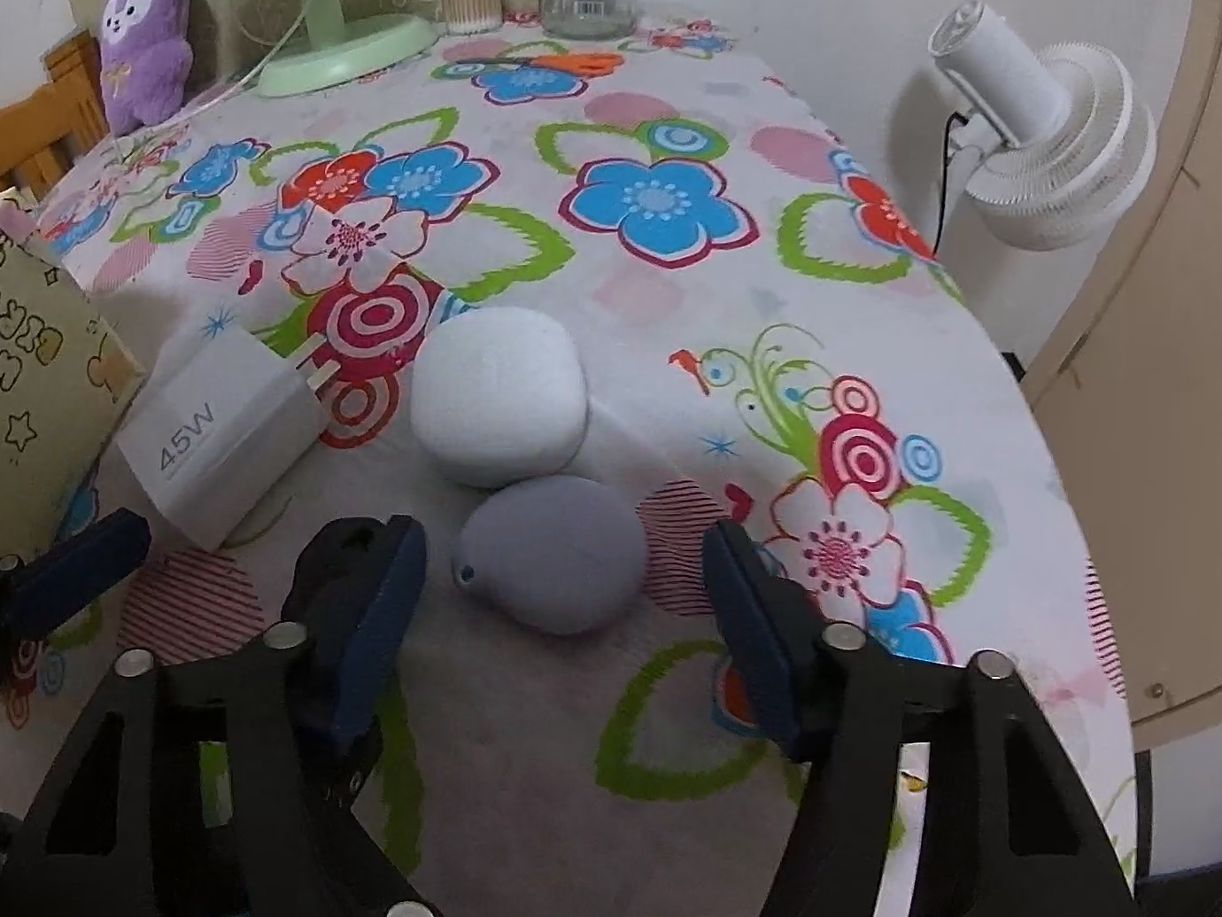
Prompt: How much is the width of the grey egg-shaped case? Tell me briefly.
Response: Roughly 4.2 centimetres.

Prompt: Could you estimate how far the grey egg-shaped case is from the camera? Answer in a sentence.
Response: That's 11.5 centimetres.

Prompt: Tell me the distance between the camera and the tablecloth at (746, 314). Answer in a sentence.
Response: The tablecloth sits about 17.5 centimetres away.

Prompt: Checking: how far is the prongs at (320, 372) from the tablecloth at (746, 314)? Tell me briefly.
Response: Best guess: 14.3 centimetres.

